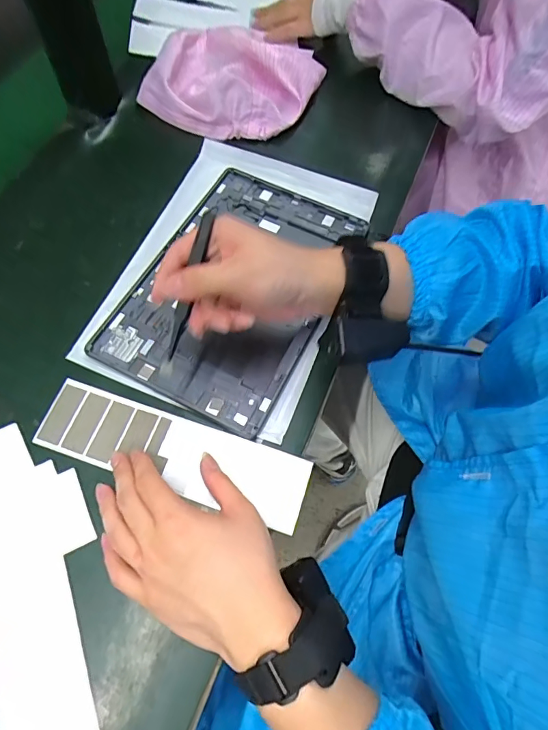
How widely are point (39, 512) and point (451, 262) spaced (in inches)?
14.48

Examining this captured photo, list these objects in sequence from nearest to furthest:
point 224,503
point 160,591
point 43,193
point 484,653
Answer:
point 484,653 < point 160,591 < point 224,503 < point 43,193

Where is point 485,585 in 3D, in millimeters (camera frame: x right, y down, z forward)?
(117, 122, 246)

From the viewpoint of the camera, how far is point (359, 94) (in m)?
0.594

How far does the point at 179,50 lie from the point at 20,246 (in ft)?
1.014

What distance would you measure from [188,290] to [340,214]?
0.223 metres

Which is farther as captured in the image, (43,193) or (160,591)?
(43,193)

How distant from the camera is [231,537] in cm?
29.1

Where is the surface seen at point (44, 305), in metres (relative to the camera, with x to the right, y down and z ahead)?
(-0.214, -0.056, 0.414)

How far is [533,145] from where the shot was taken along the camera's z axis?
1.978 ft

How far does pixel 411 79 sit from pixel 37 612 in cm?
64.4

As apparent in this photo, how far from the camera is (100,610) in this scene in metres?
0.307

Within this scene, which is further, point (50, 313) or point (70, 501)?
point (50, 313)

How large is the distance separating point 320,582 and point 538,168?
61.9cm

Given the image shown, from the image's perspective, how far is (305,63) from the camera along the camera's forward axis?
21.60 inches

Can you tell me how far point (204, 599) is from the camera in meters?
0.271

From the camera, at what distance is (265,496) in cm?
34.4

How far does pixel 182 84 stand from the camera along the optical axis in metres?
0.538

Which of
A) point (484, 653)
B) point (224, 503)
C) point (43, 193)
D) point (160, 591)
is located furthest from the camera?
point (43, 193)

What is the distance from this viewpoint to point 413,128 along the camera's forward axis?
58.0cm

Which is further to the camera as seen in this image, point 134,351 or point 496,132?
point 496,132

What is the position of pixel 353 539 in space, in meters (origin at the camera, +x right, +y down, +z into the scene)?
(0.082, 0.180, 0.456)
